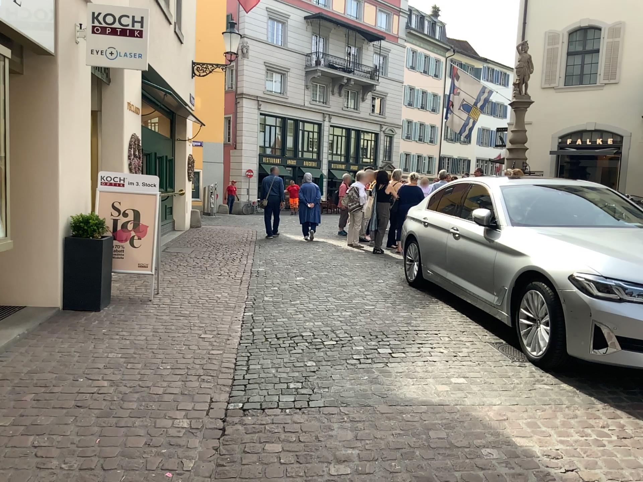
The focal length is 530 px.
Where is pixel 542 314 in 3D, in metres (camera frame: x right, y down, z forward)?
(1.62, 0.52, 3.83)

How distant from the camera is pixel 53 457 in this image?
251 cm

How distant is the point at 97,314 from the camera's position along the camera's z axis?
4.97m

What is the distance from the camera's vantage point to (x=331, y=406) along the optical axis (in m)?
3.17

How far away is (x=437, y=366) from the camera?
3.86m

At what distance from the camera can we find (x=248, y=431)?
285 cm

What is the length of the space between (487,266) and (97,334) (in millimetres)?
3367

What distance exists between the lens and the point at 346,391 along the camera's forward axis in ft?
11.1

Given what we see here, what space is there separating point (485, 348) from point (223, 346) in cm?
208

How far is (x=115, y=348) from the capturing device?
402cm

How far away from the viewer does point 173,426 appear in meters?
2.88

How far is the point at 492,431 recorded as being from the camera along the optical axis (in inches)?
113

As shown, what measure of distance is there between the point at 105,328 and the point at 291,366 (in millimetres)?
1753

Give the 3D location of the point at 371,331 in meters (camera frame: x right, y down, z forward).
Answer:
(0.49, 0.79, 4.68)

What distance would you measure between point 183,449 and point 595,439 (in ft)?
6.98

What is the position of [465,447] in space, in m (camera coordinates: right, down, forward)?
(0.75, 1.04, 2.70)
